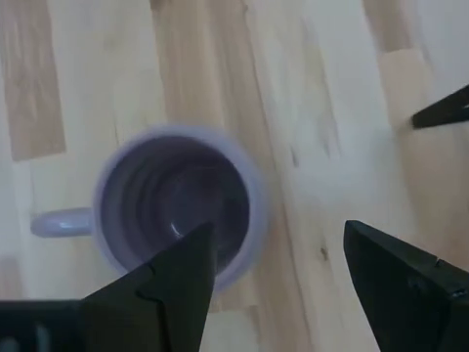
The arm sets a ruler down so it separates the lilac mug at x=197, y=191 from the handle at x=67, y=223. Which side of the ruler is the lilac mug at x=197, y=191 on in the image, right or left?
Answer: right
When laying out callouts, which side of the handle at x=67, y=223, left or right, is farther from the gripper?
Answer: left
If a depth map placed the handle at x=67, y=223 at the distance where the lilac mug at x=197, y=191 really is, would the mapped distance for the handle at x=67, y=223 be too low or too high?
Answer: too high
